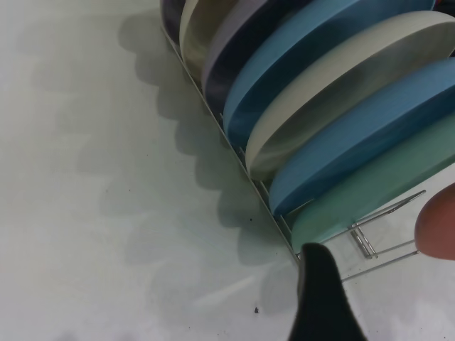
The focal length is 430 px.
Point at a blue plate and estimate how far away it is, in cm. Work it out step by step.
Position in the image: (409, 104)
Edge pixels: (348, 112), (376, 156)
Apparent size = √((376 - 348)² + (156 - 112)²) = 52 px
Actual size ≈ 3.1 cm
Depth = focal length · actual size / apparent size = 430 · 3.1 / 52 = 25.6 cm
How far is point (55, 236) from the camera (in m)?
0.29
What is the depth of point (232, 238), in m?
0.35
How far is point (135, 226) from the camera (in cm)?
32.0
